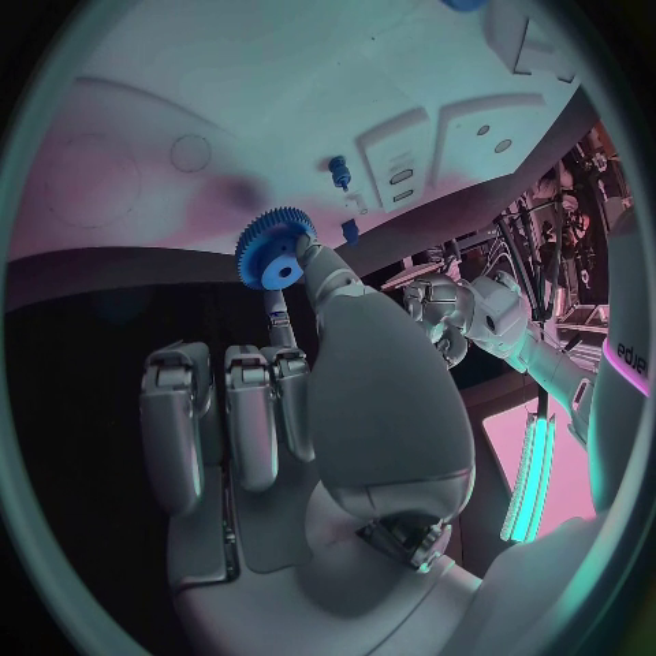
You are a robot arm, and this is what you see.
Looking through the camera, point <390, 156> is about 0.114m away.
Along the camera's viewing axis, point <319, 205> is 0.171m out.
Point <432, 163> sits 0.128m from the camera.
